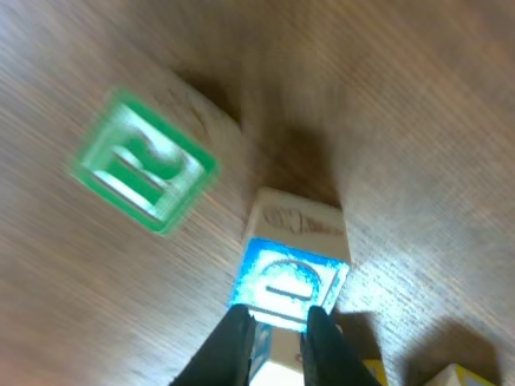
The green-faced block at pixel column 145, row 168 is the goal: which vertical direction on screen gets the blue-faced block at pixel column 291, row 279 there?
up
Which horizontal direction in the frame leads the blue-faced block at pixel column 291, row 279 to the green-faced block at pixel column 145, row 168?
left
Is the blue-faced block at pixel column 291, row 279 narrower than 1 centimeter or not? Answer yes or no.
no
Can you tell me if the green-faced block at pixel column 145, row 168 is too wide for a gripper that opens to 5 centimeters? Answer yes or no.
no
